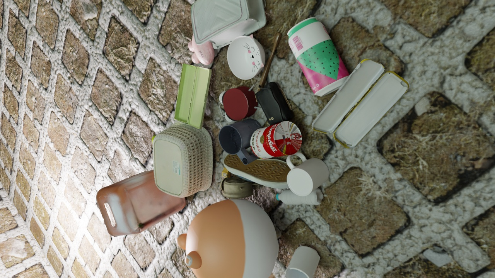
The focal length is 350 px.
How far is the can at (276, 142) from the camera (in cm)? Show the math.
Endpoints: (251, 148), (301, 134)
Actual size ≈ 13.7 cm
Size in the image = √((301 − 251)² + (148 − 134)²) = 52 px
Depth = focal length × actual size ÷ size in the image = 350 × 13.7 ÷ 52 = 92.2 cm
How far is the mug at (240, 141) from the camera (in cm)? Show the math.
Endpoints: (246, 119), (246, 164)
Actual size ≈ 12.9 cm
Size in the image = 164 − 119 = 45 px
Depth = focal length × actual size ÷ size in the image = 350 × 12.9 ÷ 45 = 100.3 cm
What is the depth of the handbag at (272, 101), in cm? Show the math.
Endpoints: (269, 82), (289, 121)
Actual size ≈ 11.6 cm
Size in the image = √((289 − 269)² + (121 − 82)²) = 44 px
Depth = focal length × actual size ÷ size in the image = 350 × 11.6 ÷ 44 = 92.3 cm
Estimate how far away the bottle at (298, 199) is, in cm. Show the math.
Endpoints: (276, 196), (323, 196)
Actual size ≈ 13.0 cm
Size in the image = 323 − 276 = 47 px
Depth = focal length × actual size ÷ size in the image = 350 × 13.0 ÷ 47 = 96.8 cm
